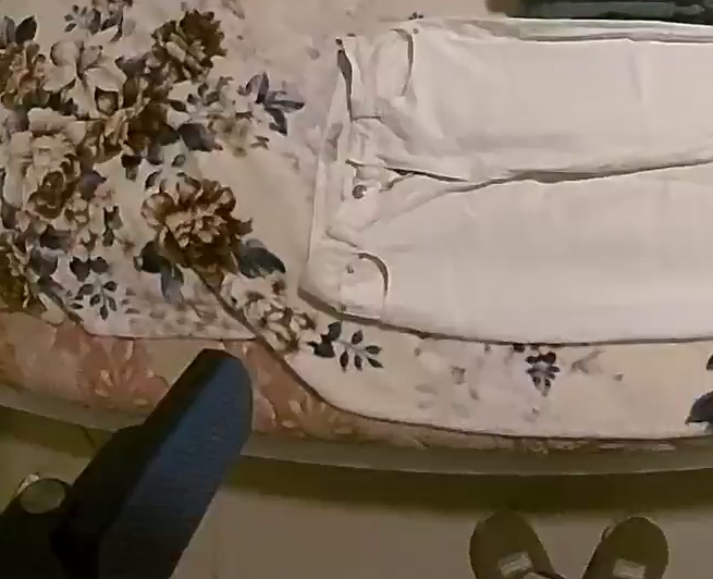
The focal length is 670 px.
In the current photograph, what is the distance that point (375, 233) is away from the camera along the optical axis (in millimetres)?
792

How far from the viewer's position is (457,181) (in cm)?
78.4

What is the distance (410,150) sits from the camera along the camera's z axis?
2.632ft

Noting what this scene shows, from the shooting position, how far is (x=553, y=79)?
781mm

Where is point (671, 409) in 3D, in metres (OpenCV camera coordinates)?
(0.341, 0.146, 0.684)

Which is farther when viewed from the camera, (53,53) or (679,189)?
(53,53)

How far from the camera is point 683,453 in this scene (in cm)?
71.9

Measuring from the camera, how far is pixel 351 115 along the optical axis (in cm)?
83.9

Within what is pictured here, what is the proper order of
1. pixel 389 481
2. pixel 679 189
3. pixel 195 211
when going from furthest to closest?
pixel 389 481 → pixel 195 211 → pixel 679 189

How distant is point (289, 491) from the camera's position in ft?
4.051

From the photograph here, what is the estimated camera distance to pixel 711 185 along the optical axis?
0.701 meters

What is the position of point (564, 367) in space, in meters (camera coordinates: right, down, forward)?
(0.230, 0.092, 0.728)

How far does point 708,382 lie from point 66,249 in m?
0.856

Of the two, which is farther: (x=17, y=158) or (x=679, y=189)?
(x=17, y=158)

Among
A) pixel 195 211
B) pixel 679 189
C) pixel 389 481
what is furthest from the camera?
pixel 389 481

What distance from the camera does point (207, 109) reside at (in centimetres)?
89.7

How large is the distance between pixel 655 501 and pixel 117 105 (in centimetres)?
109.8

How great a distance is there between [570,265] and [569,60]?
27.1cm

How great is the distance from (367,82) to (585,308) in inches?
15.66

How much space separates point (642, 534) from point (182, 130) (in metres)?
0.981

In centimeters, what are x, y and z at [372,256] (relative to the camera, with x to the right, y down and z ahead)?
(1.9, -3.9, 78.8)

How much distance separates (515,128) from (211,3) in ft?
1.704

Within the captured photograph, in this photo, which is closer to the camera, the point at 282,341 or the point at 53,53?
the point at 282,341
